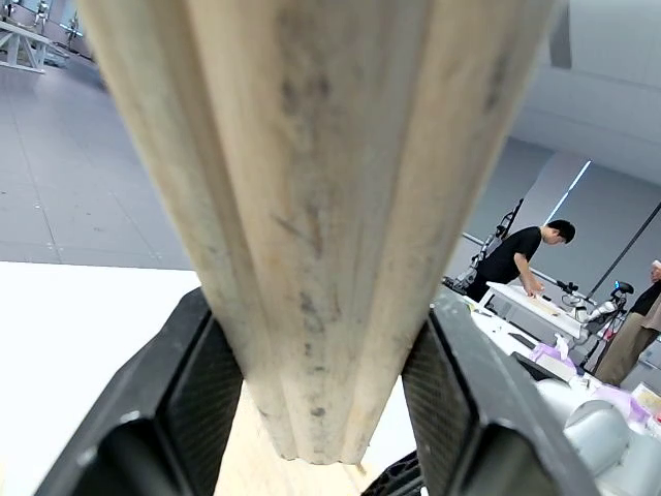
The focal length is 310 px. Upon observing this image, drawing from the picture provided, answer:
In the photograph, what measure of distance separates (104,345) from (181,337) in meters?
0.331

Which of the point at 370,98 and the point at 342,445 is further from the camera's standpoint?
the point at 342,445

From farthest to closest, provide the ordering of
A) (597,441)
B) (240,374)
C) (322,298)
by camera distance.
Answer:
(597,441) → (240,374) → (322,298)

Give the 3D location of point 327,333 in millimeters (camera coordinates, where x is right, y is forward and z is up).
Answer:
(-1, 63, -14)

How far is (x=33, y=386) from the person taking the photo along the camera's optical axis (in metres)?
0.248

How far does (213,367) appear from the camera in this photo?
0.211 feet

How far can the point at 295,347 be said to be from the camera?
6.7 cm

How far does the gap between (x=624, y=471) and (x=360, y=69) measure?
1.209 ft

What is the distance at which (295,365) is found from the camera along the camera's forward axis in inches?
2.82

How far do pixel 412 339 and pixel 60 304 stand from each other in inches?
16.09

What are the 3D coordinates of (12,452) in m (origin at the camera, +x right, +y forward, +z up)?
(-0.214, 0.204, -0.127)

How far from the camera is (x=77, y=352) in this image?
0.295m

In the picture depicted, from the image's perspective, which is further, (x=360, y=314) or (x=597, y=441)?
(x=597, y=441)

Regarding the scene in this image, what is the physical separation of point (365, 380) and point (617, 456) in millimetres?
319

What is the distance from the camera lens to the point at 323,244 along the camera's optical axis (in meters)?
0.050

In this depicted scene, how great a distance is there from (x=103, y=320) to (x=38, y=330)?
0.056m

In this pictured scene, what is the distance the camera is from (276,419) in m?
0.094

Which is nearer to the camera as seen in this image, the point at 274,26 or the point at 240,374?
the point at 274,26

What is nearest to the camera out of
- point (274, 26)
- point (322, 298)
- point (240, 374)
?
point (274, 26)

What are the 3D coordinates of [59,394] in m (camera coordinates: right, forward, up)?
(-0.222, 0.254, -0.106)

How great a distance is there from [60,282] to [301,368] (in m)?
0.420

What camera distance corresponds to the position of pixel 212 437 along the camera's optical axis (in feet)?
0.213

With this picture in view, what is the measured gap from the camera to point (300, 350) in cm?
6.7
